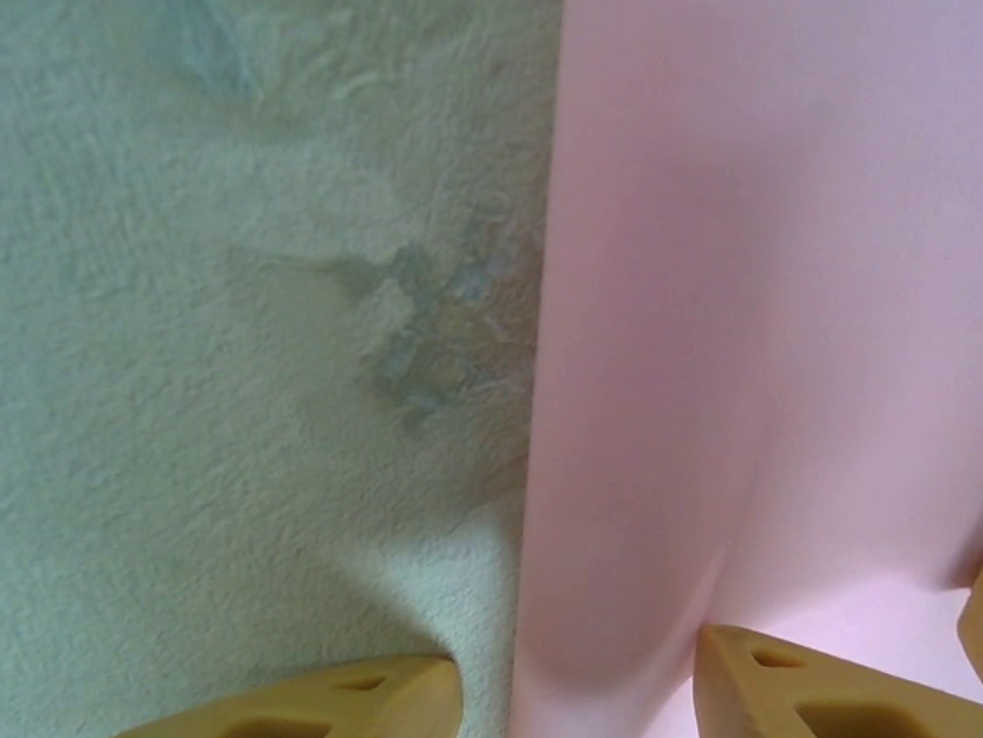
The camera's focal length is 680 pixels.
<question>Where does the pink sheet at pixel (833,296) sit laterally compared with the fingertips? Roughly is fine.</question>
<answer>3cm to the right.</answer>
<question>wrist camera vertical offset from the gripper axis to the pink sheet
Roughly is fine.</question>
<answer>5cm up.</answer>
